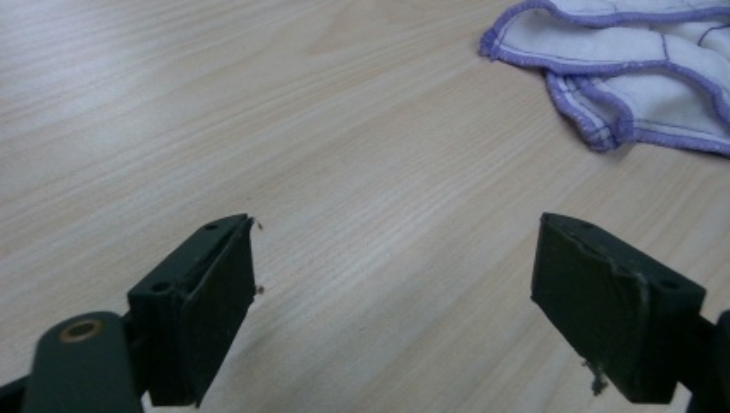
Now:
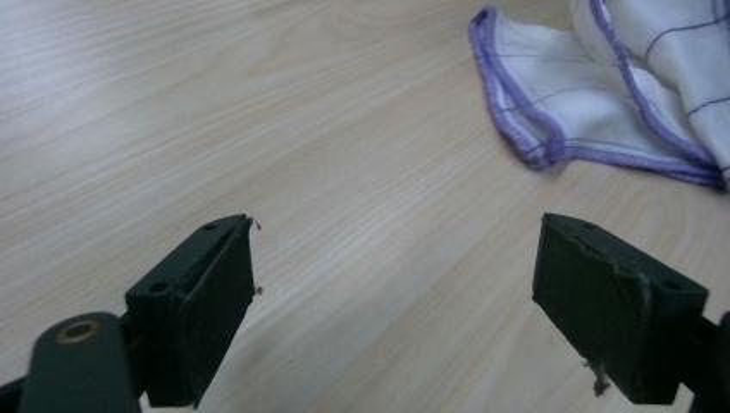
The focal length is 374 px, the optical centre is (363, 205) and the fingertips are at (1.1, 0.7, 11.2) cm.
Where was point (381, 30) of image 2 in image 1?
[435, 10]
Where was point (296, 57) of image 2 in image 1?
[353, 36]
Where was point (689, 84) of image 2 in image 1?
out of view
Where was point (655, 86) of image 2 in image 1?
[727, 71]
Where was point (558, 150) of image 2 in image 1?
[626, 131]
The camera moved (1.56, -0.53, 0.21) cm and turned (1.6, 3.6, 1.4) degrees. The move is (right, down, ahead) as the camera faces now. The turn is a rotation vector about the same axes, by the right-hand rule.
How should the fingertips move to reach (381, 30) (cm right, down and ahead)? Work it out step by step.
Same point in image 1: (435, 10)
Lens distortion: small
With the camera's turn undone = (435, 10) rotated by (-1.6, -3.6, -1.4) degrees = (406, 24)
Shift in x = 406 − 381 = 25 px
Pixels from centre = 406 − 363 = 43 px
Depth = (focal length × move right − pixels from centre × move ahead) ÷ shift = (374 × 1.56 − 43 × 0.21) ÷ 25 = (583.44 − 9.03) ÷ 25 = 574.41 ÷ 25 = 23.0 cm
Right of the camera = (x − centre x) × depth ÷ focal length = (381 − 363) × 23.0 ÷ 374 = 1.1 cm
Down from the camera = (y − centre y) × depth ÷ focal length = (30 − 205) × 23.0 ÷ 374 = -10.8 cm
From the fingertips = (right, down, depth) − fingertips = (1.1, -10.8, 23.0) − (1.1, 0.7, 11.2) = (0.0, -11.5, 11.8) cm
Between the fingers? no
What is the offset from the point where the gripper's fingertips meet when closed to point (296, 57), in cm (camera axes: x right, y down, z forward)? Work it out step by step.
Same point in image 1: (353, 36)
Lens distortion: small
With the camera's turn undone = (353, 36) rotated by (-1.6, -3.6, -1.4) degrees = (326, 48)
Shift in x = 326 − 296 = 30 px
Pixels from centre = 326 − 363 = -37 px
Depth = (focal length × move right − pixels from centre × move ahead) ÷ shift = (374 × 1.56 − (-37) × 0.21) ÷ 30 = (583.44 − (-7.77)) ÷ 30 = 591.21 ÷ 30 = 19.7 cm
Right of the camera = (x − centre x) × depth ÷ focal length = (296 − 363) × 19.7 ÷ 374 = -3.5 cm
Down from the camera = (y − centre y) × depth ÷ focal length = (57 − 205) × 19.7 ÷ 374 = -7.8 cm
From the fingertips = (right, down, depth) − fingertips = (-3.5, -7.8, 19.7) − (1.1, 0.7, 11.2) = (-4.6, -8.5, 8.5) cm
Between the fingers? no
